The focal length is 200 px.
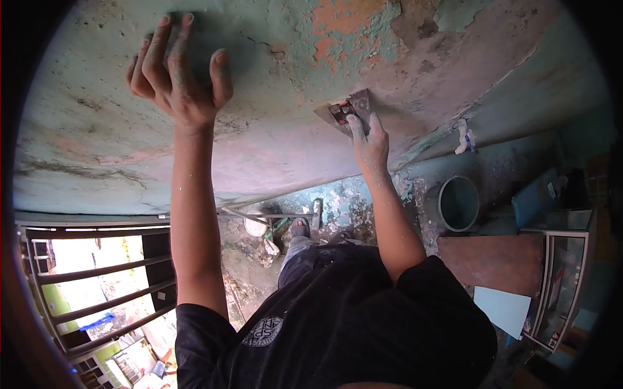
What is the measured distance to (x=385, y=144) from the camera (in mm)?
333

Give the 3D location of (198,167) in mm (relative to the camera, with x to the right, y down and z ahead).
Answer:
(-148, -27, 213)

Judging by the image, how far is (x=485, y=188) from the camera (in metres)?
1.350

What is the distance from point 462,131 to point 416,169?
3.212 ft

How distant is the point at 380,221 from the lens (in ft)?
1.244

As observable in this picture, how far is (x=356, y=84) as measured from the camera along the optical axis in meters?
0.265

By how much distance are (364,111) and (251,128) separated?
19.9cm

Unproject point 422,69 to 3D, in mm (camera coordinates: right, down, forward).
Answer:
(156, -181, 231)

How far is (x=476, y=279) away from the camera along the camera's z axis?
1.000 meters

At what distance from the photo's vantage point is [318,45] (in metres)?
0.170

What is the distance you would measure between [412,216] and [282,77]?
1424 millimetres

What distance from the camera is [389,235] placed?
1.189 feet

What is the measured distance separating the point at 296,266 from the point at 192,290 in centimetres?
36.8

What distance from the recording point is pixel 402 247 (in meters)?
0.356

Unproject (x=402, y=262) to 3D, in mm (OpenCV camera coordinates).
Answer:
(168, 146, 359)

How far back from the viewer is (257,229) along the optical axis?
4.476 feet
